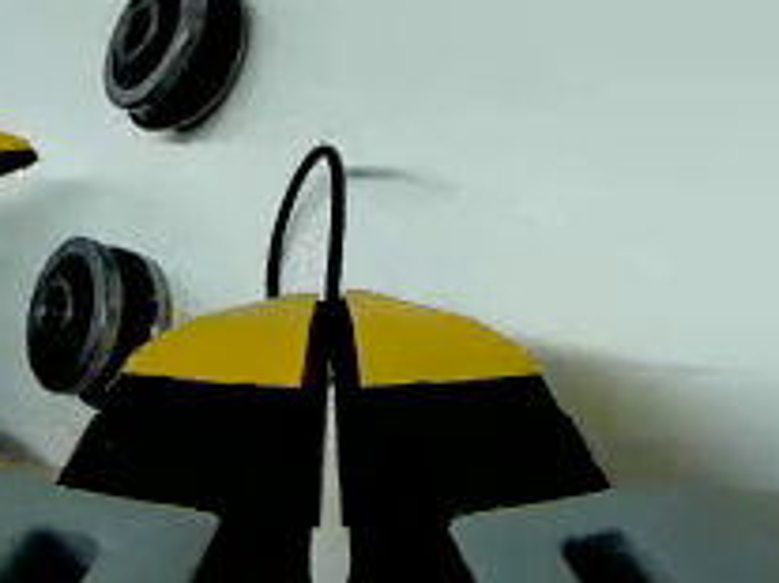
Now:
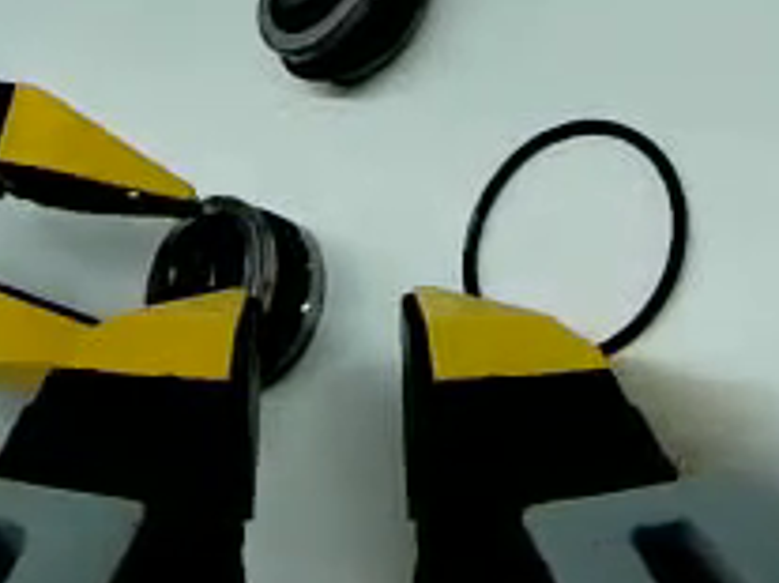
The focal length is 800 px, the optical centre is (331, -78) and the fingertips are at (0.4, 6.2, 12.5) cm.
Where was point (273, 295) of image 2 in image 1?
[119, 326]
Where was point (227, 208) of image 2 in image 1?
[81, 248]
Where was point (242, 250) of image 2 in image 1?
[92, 286]
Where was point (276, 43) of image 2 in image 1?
[117, 98]
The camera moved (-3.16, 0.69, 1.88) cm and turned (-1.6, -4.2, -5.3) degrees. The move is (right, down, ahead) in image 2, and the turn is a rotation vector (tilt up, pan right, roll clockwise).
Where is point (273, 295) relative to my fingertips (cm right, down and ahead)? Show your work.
In image 1: (119, 326)
Lens distortion: too large to triangulate
Estimated depth ≈ 14.7 cm
Right of the camera ≈ -1.2 cm
Down from the camera ≈ 7.4 cm
From the fingertips = (right, down, depth) − fingertips = (-1.2, 7.4, 14.7) − (0.4, 6.2, 12.5) = (-1.6, 1.2, 2.2) cm
Between the fingers? no
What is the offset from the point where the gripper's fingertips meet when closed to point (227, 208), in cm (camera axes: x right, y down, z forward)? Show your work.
In image 1: (81, 248)
Lens distortion: too large to triangulate
Estimated depth ≈ 16.4 cm
Right of the camera ≈ -2.2 cm
Down from the camera ≈ 6.2 cm
From the fingertips = (right, down, depth) − fingertips = (-2.2, 6.2, 16.4) − (0.4, 6.2, 12.5) = (-2.6, 0.0, 3.9) cm
Between the fingers? no
